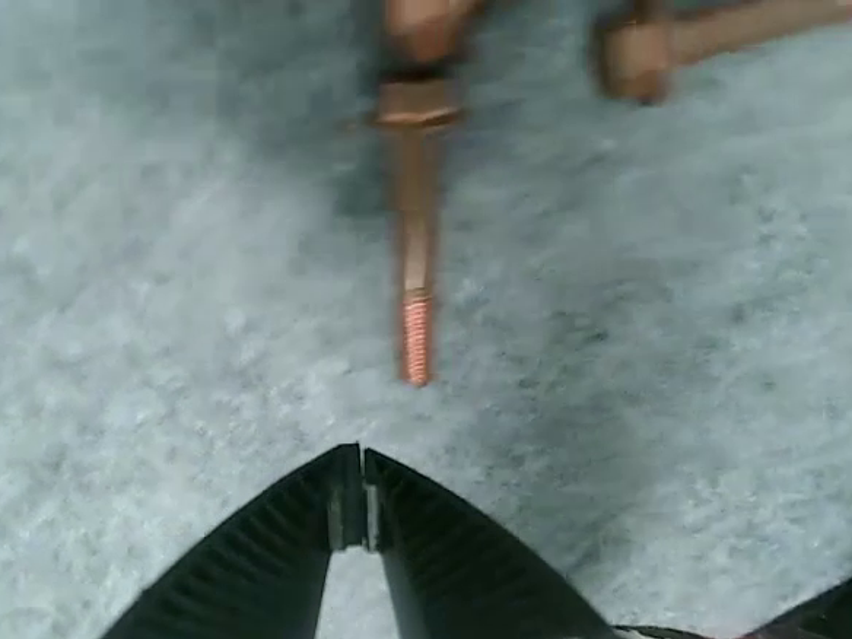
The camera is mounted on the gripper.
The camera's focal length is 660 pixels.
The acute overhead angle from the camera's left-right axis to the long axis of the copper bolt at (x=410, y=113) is 86 degrees.
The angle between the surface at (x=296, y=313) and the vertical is 90 degrees.
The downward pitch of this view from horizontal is 62 degrees.
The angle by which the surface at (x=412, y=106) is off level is 6 degrees.
